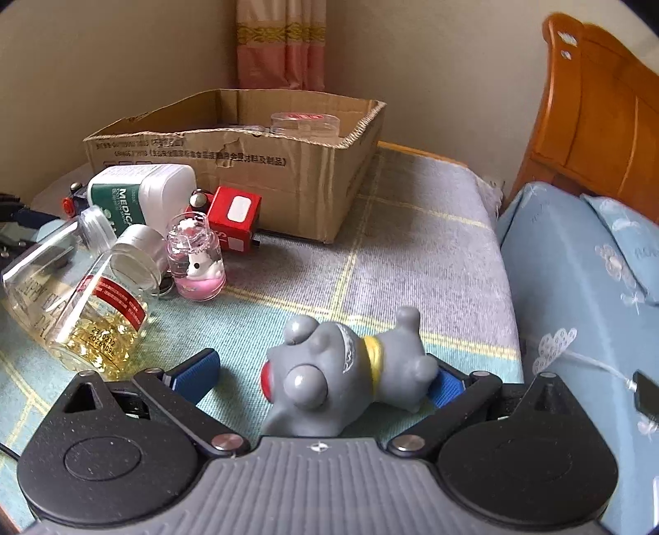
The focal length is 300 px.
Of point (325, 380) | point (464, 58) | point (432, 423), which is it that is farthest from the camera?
point (464, 58)

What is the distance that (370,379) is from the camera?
10.7cm

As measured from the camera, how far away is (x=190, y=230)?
6.20 inches

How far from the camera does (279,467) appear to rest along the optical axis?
50mm

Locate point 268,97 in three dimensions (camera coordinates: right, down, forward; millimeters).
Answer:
(-65, -264, 377)

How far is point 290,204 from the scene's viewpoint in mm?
205

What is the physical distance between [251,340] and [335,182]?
0.357 feet

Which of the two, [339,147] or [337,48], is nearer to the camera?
[339,147]

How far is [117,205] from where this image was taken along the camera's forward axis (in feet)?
0.589

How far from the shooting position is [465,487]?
0.040 m

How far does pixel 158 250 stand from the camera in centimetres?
16.5

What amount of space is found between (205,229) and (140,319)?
62 mm

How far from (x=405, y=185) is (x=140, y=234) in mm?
266

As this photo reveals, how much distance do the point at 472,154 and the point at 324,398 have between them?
1.111 metres

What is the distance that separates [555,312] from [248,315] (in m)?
0.586

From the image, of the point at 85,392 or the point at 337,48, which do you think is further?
the point at 337,48

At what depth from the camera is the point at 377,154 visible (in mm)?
375

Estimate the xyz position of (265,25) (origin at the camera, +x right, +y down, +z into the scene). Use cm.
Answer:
(-12.2, -64.1, 55.4)

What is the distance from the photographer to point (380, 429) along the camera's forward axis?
0.124 metres

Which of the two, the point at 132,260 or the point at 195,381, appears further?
the point at 132,260

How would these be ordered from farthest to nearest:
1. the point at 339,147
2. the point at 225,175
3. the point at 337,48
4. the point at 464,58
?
the point at 337,48 > the point at 464,58 > the point at 225,175 > the point at 339,147

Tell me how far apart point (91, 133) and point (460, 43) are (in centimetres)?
104.6

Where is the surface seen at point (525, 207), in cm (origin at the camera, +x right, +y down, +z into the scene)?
(60.8, -22.0, 71.6)
